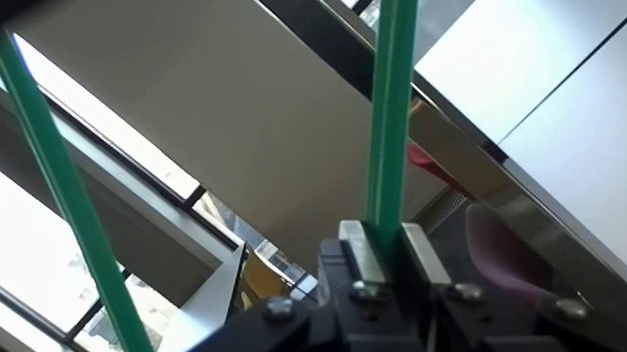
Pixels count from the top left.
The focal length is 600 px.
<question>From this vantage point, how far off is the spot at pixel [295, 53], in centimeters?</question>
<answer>338.1</answer>
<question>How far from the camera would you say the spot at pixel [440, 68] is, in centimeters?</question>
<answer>271.0</answer>
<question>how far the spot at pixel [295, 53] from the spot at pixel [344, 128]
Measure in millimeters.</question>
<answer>510</answer>
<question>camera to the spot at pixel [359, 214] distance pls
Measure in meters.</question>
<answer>3.668</answer>
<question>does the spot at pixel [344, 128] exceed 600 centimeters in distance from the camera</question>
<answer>no</answer>
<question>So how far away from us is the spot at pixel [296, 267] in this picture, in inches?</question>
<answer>150.9</answer>
